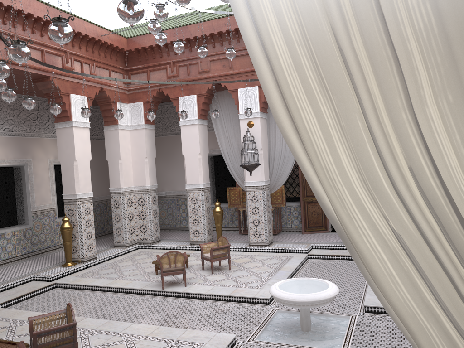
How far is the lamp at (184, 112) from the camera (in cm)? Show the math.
Opposite edges: (181, 82), (185, 120)
Actual span ≈ 36.1 cm
Apparent span = √((185 - 181)² + (120 - 82)²) = 38 px
Focal length ≈ 400 px
Distance from the camera = focal length × actual span / apparent span = 400 × 36.1 / 38 = 380.0 cm
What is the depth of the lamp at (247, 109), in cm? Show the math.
Opposite edges: (245, 80), (251, 115)
Actual span ≈ 33.8 cm
Apparent span = √((251 - 245)² + (115 - 80)²) = 36 px
Distance from the camera = focal length × actual span / apparent span = 400 × 33.8 / 36 = 375.6 cm
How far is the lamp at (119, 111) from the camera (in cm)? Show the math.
Opposite edges: (115, 80), (123, 118)
Actual span ≈ 32.9 cm
Apparent span = √((123 - 115)² + (118 - 80)²) = 39 px
Distance from the camera = focal length × actual span / apparent span = 400 × 32.9 / 39 = 337.4 cm
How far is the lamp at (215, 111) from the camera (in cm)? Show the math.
Opposite edges: (214, 83), (213, 118)
Actual span ≈ 33.2 cm
Apparent span = √((214 - 213)² + (118 - 83)²) = 35 px
Distance from the camera = focal length × actual span / apparent span = 400 × 33.2 / 35 = 379.4 cm
